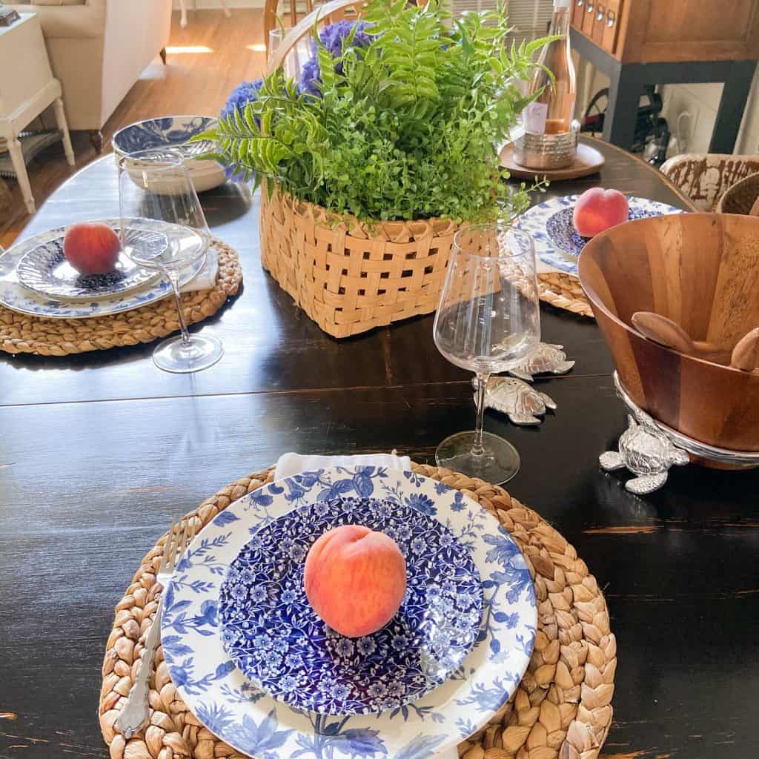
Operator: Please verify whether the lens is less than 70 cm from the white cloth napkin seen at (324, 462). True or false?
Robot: False.
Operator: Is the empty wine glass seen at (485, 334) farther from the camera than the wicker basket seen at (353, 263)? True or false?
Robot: False.
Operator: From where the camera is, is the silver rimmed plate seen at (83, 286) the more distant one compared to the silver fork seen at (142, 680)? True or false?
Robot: True.
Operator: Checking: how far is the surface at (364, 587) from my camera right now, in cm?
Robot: Roughly 79.9 cm.
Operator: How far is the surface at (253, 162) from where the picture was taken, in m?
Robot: Roughly 1.104 m.
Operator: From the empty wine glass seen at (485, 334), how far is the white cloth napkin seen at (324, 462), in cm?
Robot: Roughly 18.2 cm.
